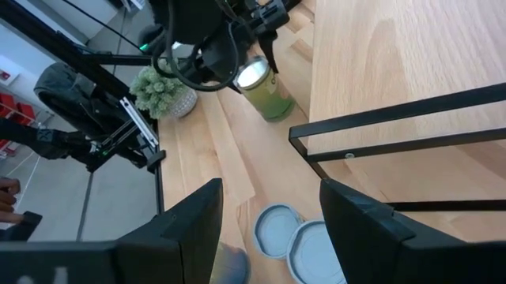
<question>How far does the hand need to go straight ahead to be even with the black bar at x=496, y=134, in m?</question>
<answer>0.054 meters</answer>
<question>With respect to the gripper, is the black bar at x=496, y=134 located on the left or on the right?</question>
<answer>right</answer>
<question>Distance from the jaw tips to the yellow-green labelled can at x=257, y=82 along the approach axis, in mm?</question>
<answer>311 millimeters</answer>
